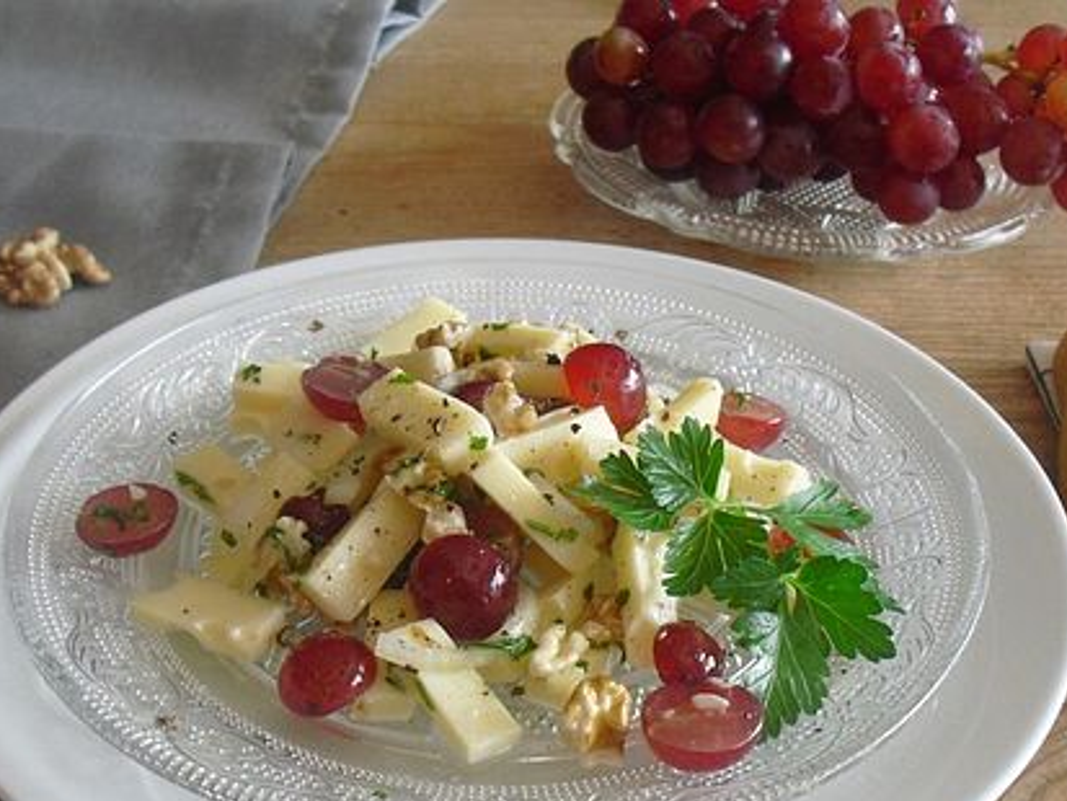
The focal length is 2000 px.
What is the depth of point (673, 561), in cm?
42.8
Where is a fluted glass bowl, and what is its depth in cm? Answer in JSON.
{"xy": [794, 208], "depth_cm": 62.8}
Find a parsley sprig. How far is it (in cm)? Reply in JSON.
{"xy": [750, 569], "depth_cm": 42.2}
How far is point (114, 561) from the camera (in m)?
0.458
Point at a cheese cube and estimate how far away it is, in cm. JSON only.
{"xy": [362, 556], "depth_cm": 44.4}
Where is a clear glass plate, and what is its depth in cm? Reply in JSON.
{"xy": [409, 766], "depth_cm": 41.8}
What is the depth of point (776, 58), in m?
0.584
